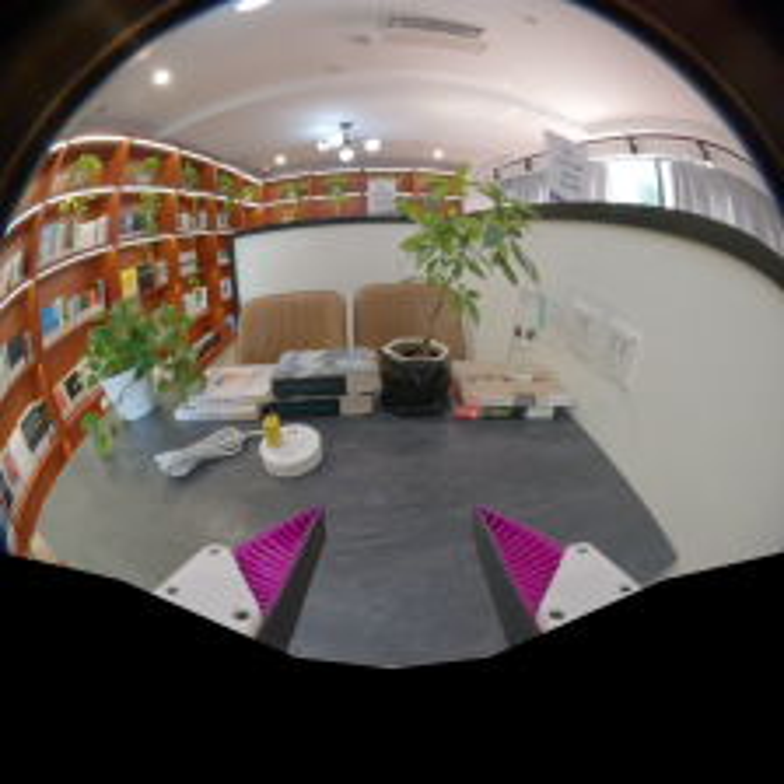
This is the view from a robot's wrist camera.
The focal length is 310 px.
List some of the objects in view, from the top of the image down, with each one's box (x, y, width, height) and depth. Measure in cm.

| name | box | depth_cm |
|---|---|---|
| ceiling lamp | [315, 122, 67, 39] | 201.6 |
| green potted plant | [182, 161, 18, 28] | 178.7 |
| green potted plant | [326, 175, 20, 39] | 388.6 |
| brown chair | [354, 284, 112, 76] | 109.6 |
| brown chair | [238, 290, 108, 74] | 102.6 |
| white wall socket | [567, 301, 35, 59] | 50.1 |
| white wall socket | [598, 322, 42, 66] | 40.8 |
| black plant pot | [382, 336, 70, 80] | 54.7 |
| book | [270, 346, 112, 53] | 55.6 |
| book | [452, 360, 122, 46] | 59.6 |
| book | [189, 364, 87, 42] | 60.3 |
| book | [262, 392, 116, 28] | 57.8 |
| book | [175, 402, 84, 18] | 54.8 |
| yellow plug | [262, 413, 22, 35] | 42.9 |
| white round power strip | [259, 424, 63, 52] | 43.8 |

